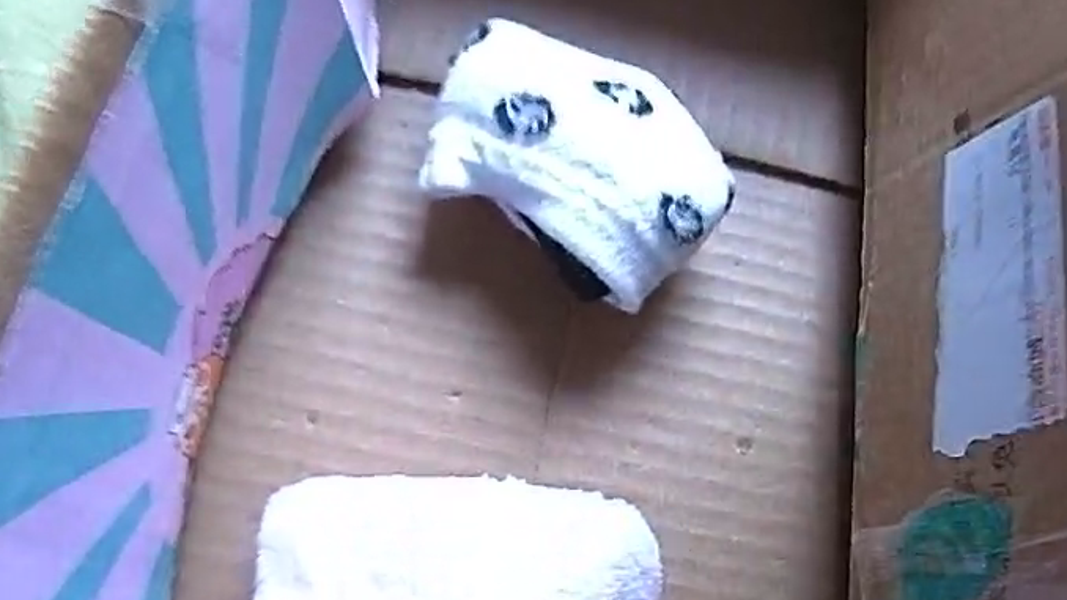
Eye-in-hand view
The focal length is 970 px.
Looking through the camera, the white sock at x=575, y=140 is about 19.5 cm away.
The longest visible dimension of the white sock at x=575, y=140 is 6.7 cm.
